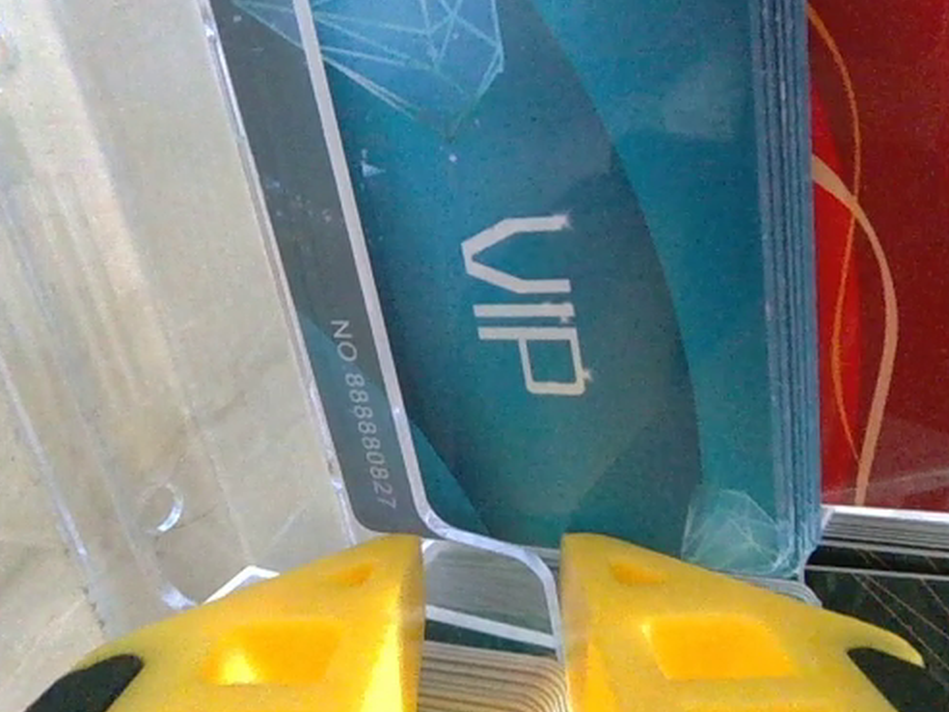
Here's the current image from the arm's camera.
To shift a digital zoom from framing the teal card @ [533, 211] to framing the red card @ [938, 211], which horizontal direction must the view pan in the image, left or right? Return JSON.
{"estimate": "right"}
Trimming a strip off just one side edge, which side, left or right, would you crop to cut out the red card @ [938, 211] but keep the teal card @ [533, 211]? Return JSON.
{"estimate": "right"}
